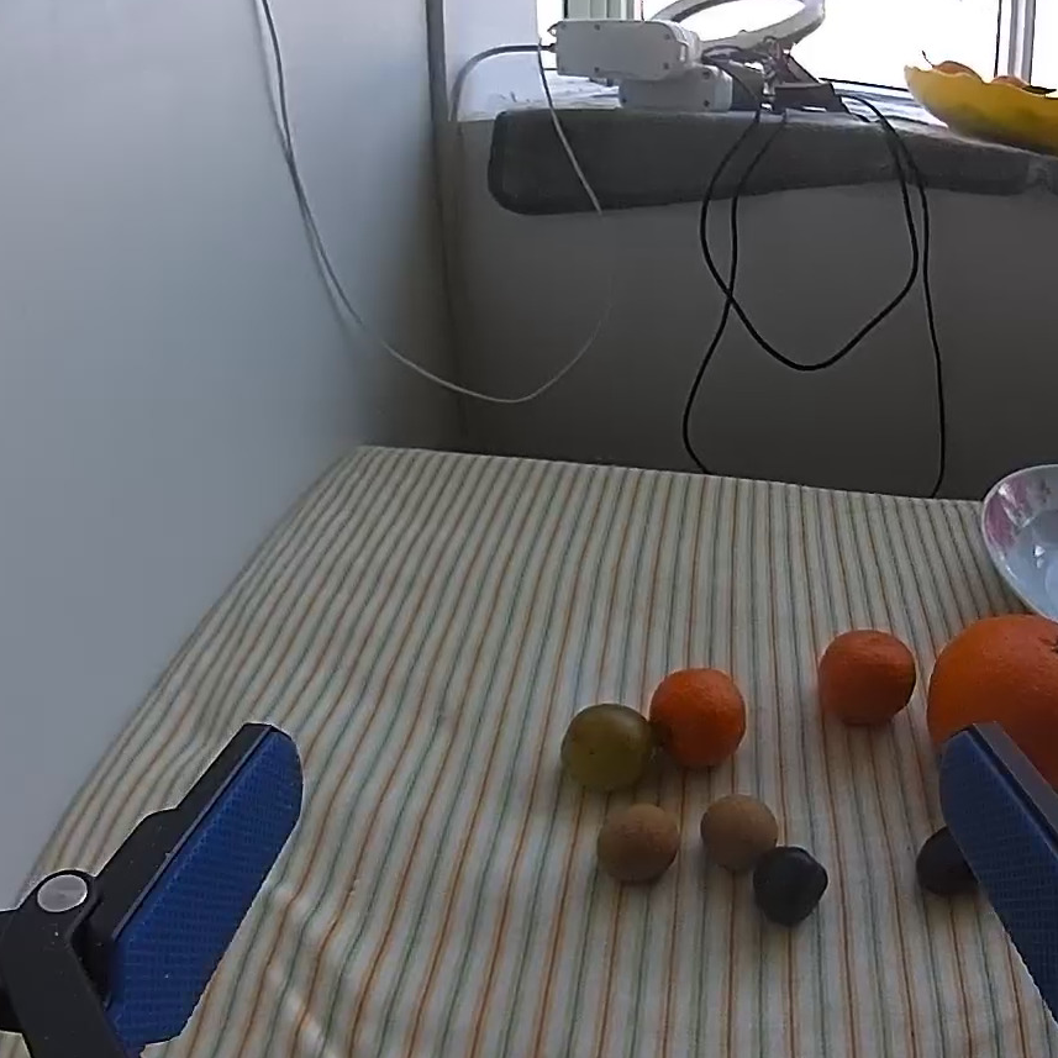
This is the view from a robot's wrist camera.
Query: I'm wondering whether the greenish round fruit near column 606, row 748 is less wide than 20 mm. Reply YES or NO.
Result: NO.
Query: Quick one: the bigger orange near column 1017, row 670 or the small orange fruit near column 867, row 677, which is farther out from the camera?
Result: small orange fruit
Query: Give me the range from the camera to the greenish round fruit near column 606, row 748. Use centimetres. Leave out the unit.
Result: 26.1
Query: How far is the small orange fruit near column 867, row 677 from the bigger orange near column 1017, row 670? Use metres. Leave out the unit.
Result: 0.060
